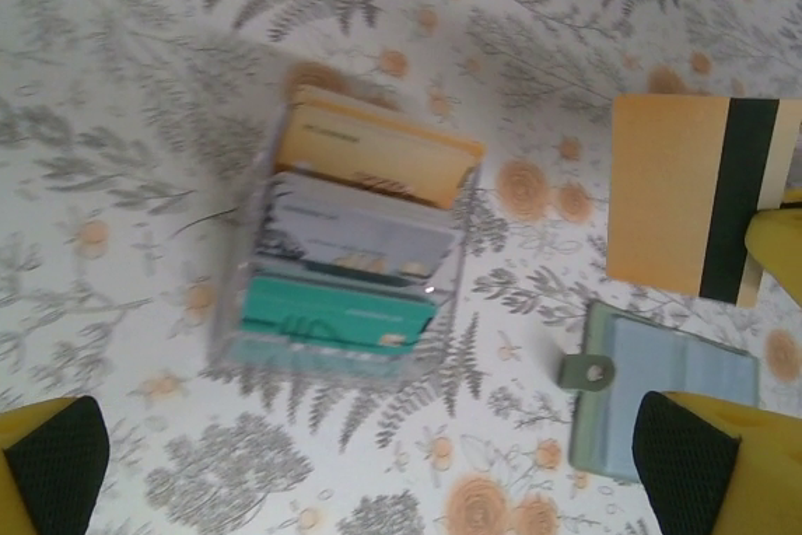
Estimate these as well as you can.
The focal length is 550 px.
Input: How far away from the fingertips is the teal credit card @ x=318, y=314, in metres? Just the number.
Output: 0.152
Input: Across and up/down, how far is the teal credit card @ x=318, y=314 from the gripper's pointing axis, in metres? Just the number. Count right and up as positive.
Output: -0.020, -0.073
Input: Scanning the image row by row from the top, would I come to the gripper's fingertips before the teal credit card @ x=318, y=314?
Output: no
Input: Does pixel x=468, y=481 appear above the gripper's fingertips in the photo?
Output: no
